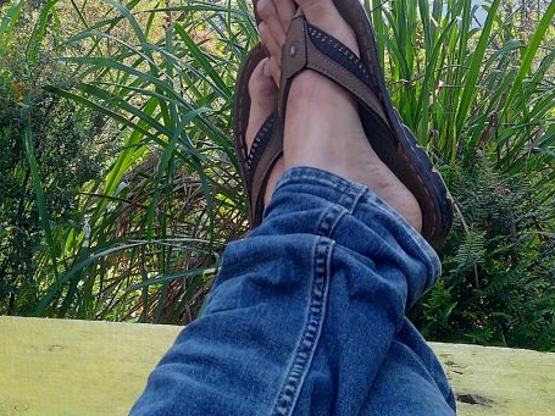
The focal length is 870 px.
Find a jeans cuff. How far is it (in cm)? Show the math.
Pixel: (359, 210)
Opposite edges: (287, 170), (440, 264)
Apparent size = √((440 - 287)² + (264 - 170)²) = 180 px
True size ≈ 15.0 cm
Distance from the camera = focal length × true size / apparent size = 870 × 15.0 / 180 = 72.5 cm
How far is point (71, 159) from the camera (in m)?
1.04
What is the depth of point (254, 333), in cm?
62.5
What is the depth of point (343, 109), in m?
0.99
